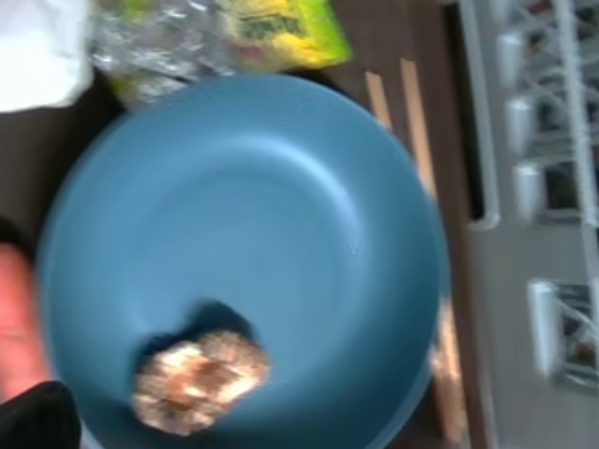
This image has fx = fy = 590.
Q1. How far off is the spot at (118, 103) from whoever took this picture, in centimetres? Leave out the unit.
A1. 29.5

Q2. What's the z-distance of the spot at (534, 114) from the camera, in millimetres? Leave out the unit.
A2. 334

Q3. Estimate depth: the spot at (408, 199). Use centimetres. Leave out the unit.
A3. 32.2

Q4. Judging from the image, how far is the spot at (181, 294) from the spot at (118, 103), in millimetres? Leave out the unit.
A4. 100

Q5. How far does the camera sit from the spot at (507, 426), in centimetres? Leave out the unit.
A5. 37.1

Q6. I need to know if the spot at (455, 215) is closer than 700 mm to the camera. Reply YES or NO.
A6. YES

